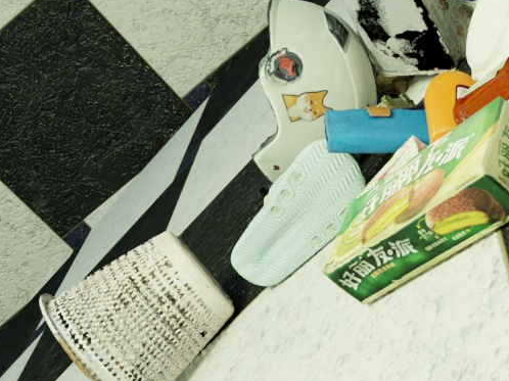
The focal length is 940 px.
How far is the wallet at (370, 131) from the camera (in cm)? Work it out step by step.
Opposite edges: (324, 131), (428, 131)
Physical size: about 12.4 cm
Size in the image = 428 - 324 = 104 px
Depth = focal length * physical size / size in the image = 940 * 12.4 / 104 = 112.1 cm
